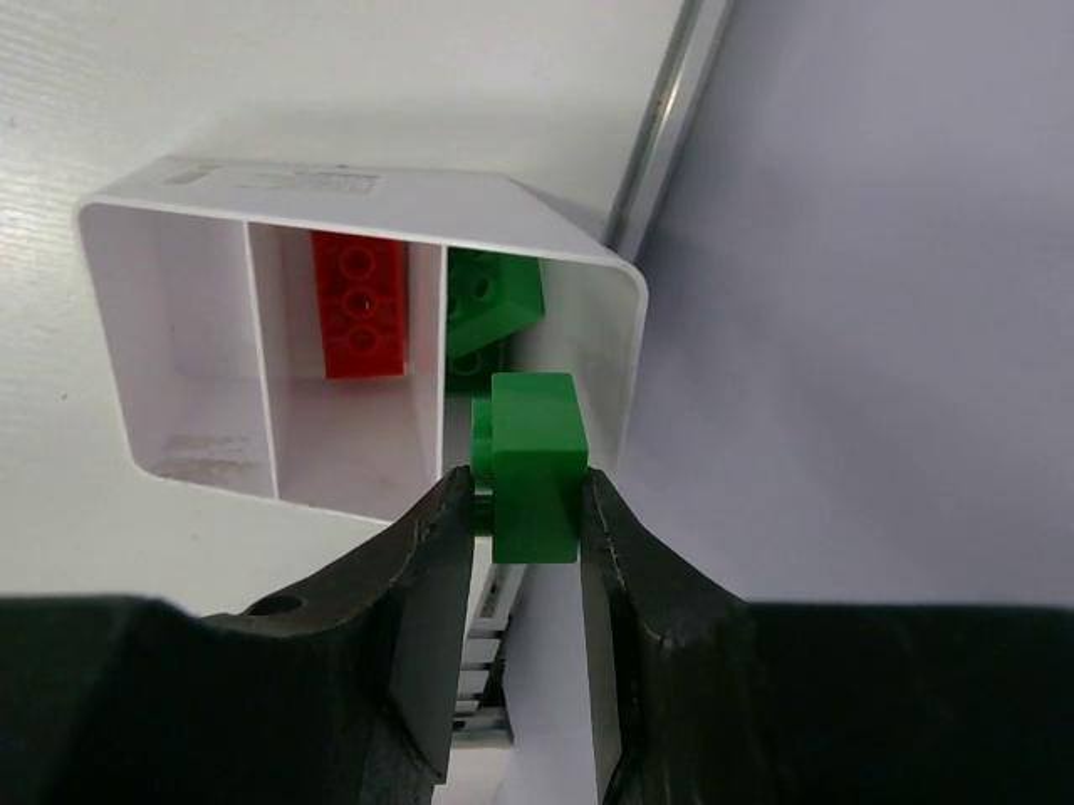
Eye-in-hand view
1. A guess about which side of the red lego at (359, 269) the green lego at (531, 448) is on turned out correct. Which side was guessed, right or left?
Right
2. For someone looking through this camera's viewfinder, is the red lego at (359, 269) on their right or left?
Left
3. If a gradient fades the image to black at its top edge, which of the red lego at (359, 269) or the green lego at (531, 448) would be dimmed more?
The red lego
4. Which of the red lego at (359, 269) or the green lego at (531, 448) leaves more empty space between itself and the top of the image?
The green lego
